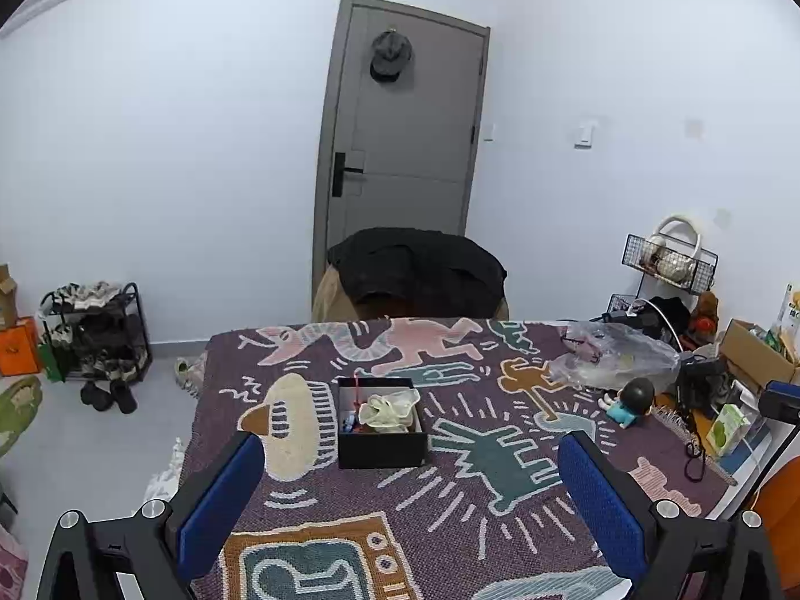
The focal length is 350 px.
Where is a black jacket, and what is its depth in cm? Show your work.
Location: (415, 276)
Endpoints: (328, 262), (503, 282)
Size in the image = √((503 - 328)² + (282 - 262)²) = 176 px
True size ≈ 48.2 cm
Depth = focal length × true size / size in the image = 350 × 48.2 / 176 = 95.9 cm
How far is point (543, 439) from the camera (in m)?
0.486
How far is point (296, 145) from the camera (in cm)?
153.3
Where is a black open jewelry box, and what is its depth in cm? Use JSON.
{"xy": [381, 430], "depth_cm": 41.0}
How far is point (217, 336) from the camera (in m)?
0.602
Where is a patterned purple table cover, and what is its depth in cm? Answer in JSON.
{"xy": [406, 539], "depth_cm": 32.0}
